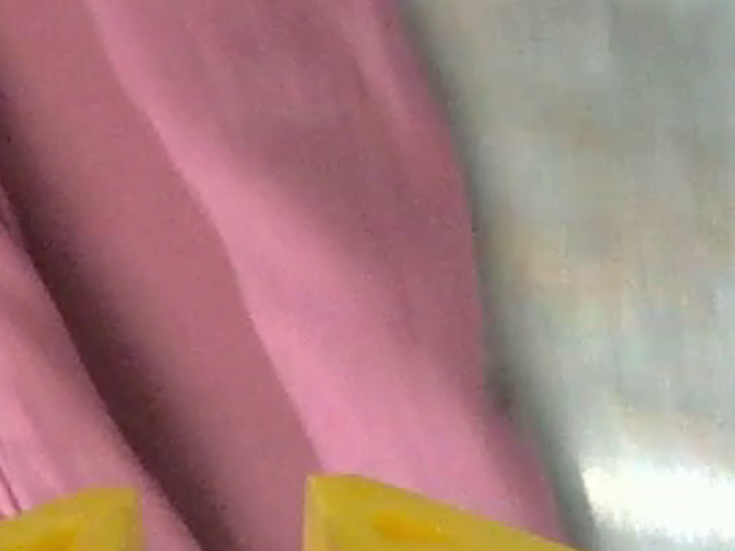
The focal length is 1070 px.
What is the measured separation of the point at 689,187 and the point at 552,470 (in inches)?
1.76

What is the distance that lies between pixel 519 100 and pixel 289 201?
3.6 centimetres

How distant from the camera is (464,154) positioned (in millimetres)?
150

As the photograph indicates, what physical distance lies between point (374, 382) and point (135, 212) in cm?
4.4

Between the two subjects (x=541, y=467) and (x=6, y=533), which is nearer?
(x=6, y=533)

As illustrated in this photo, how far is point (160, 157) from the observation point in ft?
0.52

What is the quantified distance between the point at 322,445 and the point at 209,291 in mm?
29

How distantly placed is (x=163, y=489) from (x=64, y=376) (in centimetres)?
2.4

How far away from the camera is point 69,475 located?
0.17 m

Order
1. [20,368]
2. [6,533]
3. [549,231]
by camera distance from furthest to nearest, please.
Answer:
[20,368] > [549,231] > [6,533]

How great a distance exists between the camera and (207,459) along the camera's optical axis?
0.17 m

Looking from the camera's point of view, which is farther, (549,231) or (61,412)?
(61,412)

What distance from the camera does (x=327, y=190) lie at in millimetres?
155

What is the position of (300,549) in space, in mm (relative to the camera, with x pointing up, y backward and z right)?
(-42, -174, -11)

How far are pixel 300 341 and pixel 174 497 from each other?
36 millimetres

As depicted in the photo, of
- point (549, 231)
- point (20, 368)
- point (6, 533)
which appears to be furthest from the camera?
point (20, 368)

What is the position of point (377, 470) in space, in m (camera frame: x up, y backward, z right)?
(-0.029, -0.166, 0.001)

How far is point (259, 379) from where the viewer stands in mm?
167

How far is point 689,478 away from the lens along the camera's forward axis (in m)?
0.16

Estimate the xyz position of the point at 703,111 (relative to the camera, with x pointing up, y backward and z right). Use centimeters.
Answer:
(2.1, -14.1, 4.2)

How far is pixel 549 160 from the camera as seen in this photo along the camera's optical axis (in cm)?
14.8

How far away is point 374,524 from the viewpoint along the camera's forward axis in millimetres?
85

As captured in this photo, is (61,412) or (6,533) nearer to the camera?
(6,533)
